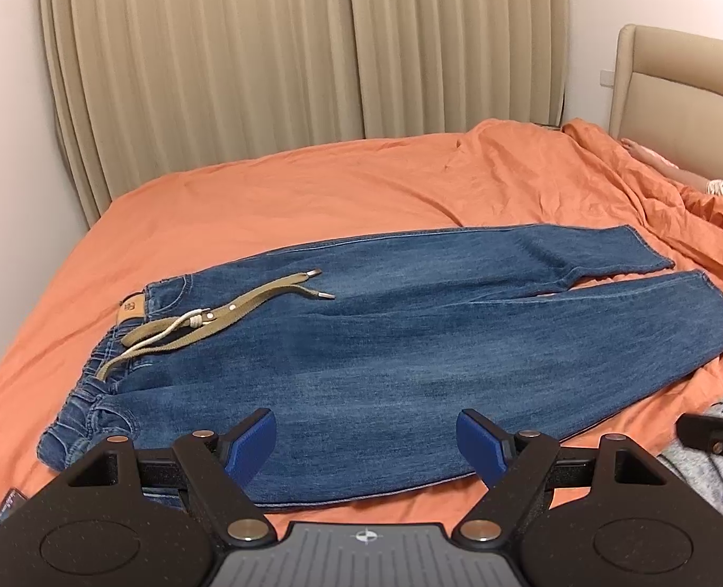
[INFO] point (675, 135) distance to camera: 1.06 m
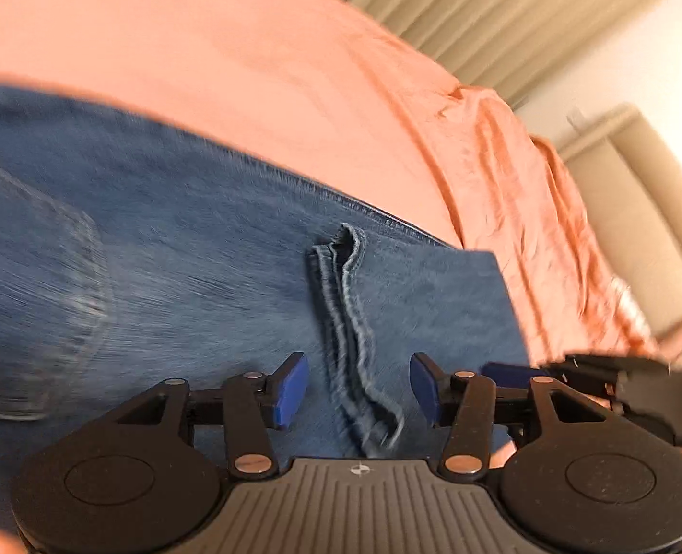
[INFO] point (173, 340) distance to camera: 0.15 m
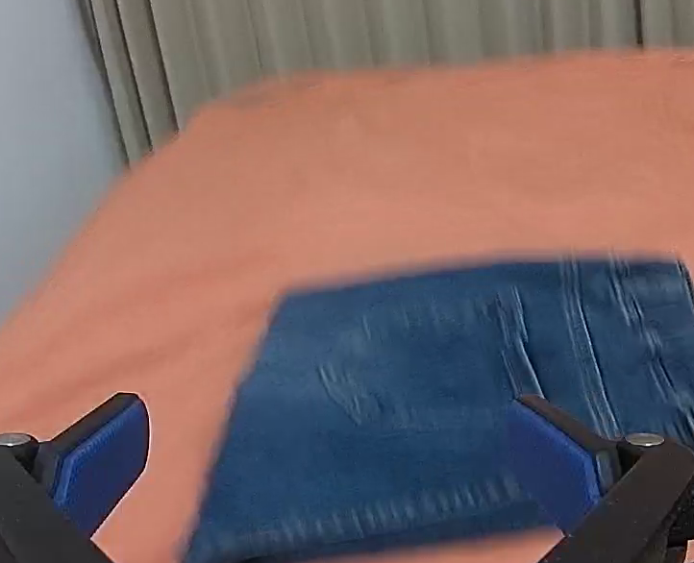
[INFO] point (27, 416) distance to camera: 0.49 m
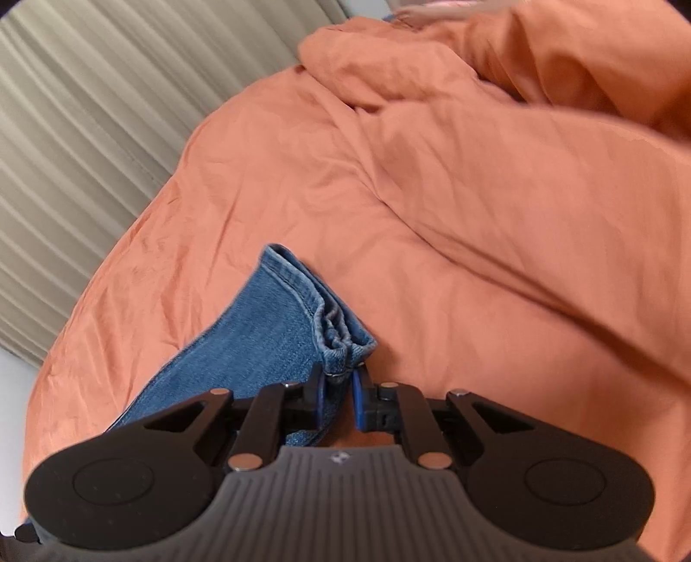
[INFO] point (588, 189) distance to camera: 0.10 m
